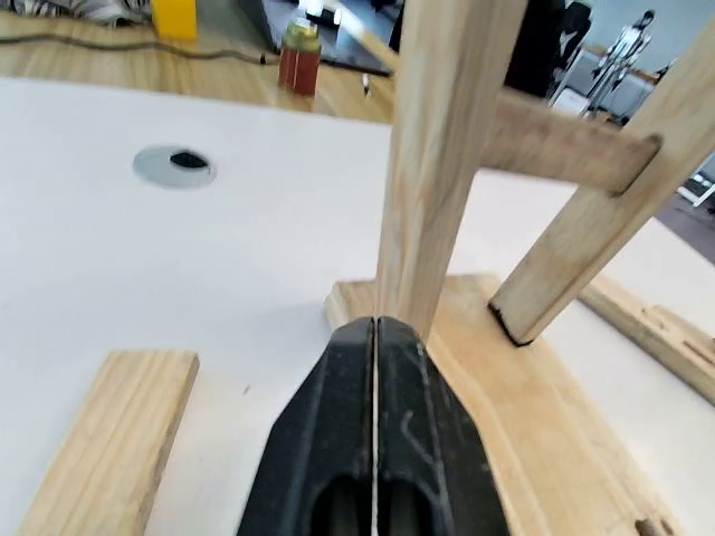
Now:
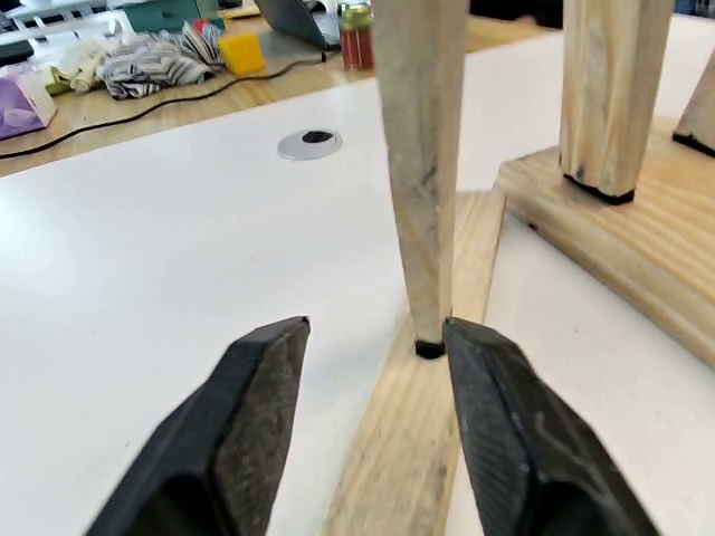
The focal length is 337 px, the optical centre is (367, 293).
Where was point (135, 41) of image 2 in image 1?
out of view
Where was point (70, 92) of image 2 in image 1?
out of view
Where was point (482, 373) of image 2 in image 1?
on the gripper
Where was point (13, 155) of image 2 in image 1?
out of view
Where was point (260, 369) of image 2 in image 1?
on the gripper
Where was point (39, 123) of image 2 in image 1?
out of view
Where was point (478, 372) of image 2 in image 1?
on the gripper
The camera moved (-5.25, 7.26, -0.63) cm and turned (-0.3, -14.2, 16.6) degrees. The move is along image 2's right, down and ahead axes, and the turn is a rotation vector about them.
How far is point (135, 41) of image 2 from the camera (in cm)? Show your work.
Match in image 1: out of view, so can't triangulate
Estimated depth ≈ 57.3 cm
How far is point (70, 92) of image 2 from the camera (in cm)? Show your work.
Match in image 1: out of view, so can't triangulate
Estimated depth ≈ 57.3 cm
